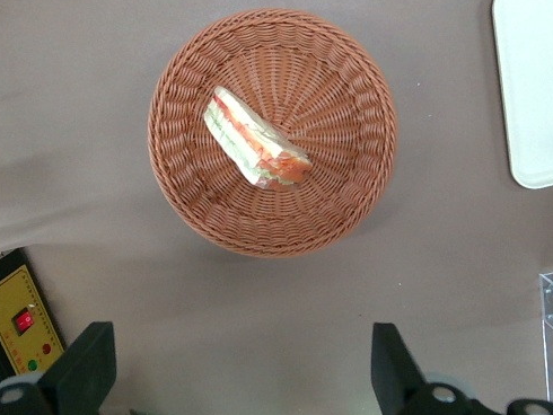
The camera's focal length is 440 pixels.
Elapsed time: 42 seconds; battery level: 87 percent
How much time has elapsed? 42 seconds
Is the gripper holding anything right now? No, nothing.
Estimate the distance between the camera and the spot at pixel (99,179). 58cm
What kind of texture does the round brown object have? A woven, wicker-like texture
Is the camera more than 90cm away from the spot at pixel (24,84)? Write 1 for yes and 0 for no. 0
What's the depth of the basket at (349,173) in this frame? 56cm
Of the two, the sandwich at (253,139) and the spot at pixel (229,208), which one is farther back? the spot at pixel (229,208)
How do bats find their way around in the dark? Many bats use echolocation, making calls and listening for the echoes.
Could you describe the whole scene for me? The camera looks down on a plain grey surface with a round woven basket and a wrapped item inside it. A white tray-like object is partly visible at the upper right, and a clear object sits at the right edge. Dark gripper parts show along the bottom, near a yellow and black device with a red switch.
